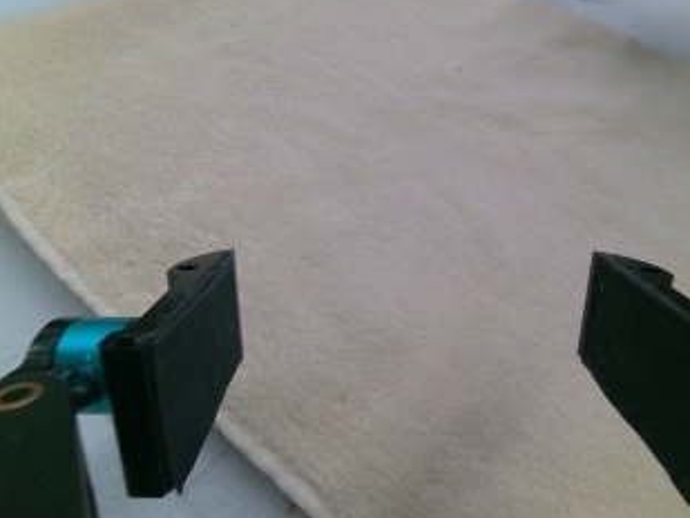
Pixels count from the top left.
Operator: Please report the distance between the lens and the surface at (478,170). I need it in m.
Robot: 0.238m.
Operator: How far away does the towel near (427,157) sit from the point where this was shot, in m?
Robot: 0.241m.
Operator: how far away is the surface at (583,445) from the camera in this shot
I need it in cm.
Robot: 15.8cm.
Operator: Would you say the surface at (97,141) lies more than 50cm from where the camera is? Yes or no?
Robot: No.
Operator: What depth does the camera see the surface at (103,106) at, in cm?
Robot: 24.2cm.
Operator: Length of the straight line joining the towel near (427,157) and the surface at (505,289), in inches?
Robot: 3.2in.
